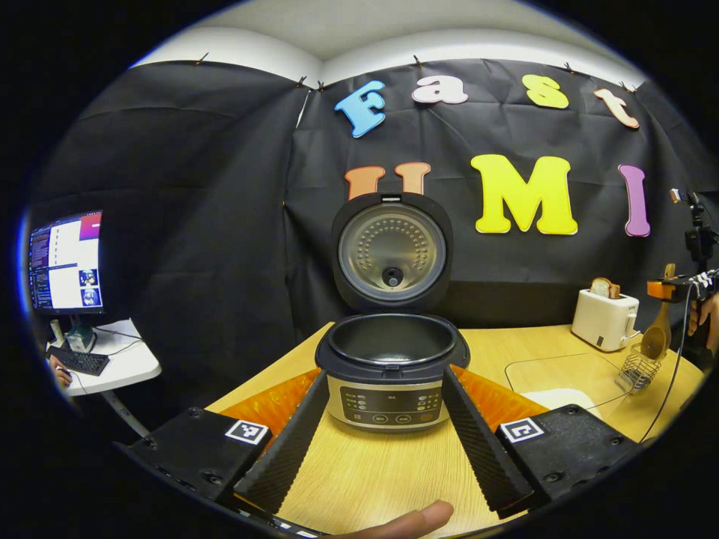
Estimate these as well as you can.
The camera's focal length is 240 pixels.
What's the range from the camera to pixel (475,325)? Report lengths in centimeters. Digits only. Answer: 69.1
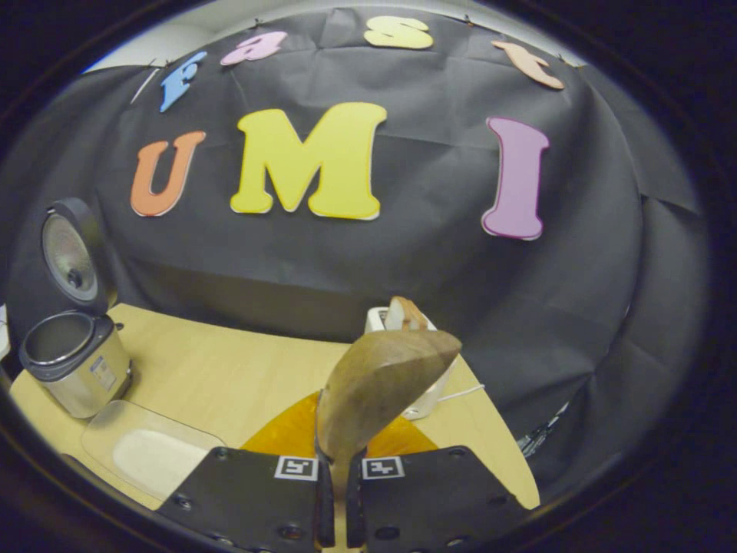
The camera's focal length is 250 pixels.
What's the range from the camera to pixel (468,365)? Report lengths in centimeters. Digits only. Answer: 57.8
